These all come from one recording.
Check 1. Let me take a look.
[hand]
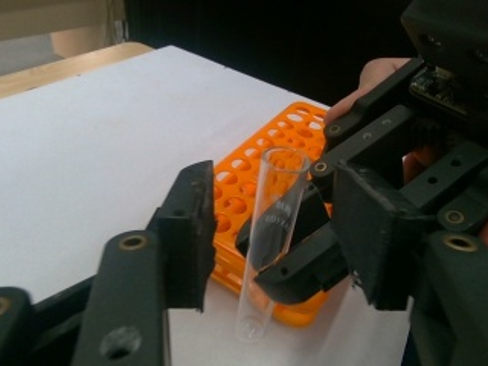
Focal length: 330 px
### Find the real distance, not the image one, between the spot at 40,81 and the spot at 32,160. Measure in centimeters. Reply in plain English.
Roughly 22.6cm in a straight line.

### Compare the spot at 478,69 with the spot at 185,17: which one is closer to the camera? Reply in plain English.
I'd say the spot at 478,69.

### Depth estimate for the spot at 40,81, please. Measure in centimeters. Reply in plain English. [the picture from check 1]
About 48.8cm from the camera.

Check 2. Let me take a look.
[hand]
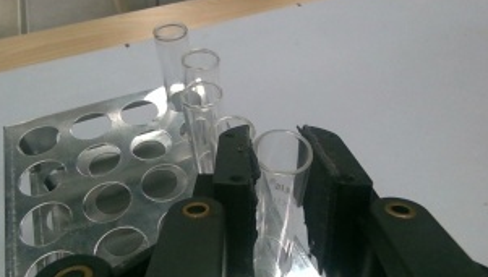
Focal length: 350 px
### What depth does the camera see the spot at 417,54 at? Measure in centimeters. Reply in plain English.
I'd say 35.1cm.

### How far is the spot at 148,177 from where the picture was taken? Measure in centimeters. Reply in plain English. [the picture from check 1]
Depth: 33.2cm.

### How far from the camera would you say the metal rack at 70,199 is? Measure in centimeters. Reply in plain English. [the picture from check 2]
Roughly 14.0cm from the viewpoint.

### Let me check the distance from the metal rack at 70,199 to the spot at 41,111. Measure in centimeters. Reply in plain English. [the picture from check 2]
roughly 17.7cm

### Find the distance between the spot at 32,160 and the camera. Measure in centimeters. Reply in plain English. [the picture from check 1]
Roughly 32.8cm.

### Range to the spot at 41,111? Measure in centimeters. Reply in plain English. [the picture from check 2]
28.2cm, roughly.

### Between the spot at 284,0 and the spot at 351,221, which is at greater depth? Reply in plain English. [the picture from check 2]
The spot at 284,0.

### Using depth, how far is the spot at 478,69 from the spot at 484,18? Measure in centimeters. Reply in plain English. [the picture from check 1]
They're about 1.9cm apart.

